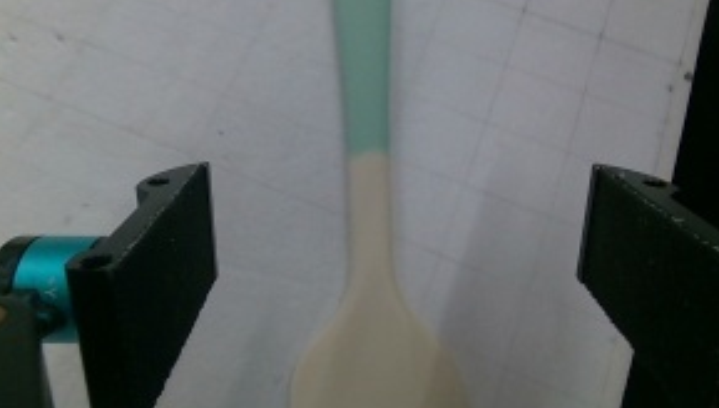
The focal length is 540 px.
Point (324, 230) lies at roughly 143 mm from the camera.
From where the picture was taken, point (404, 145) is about 150 mm away.
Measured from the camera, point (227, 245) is 142 mm away.
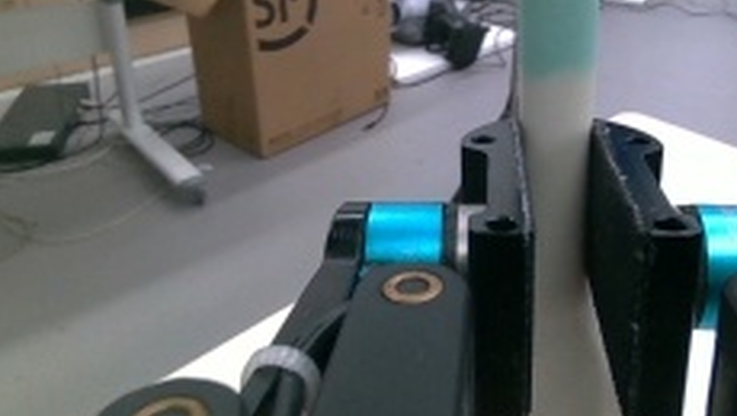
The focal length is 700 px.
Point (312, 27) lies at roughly 1961 mm from the camera.
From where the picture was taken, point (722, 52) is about 2713 mm away.
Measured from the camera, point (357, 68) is 2148 mm away.
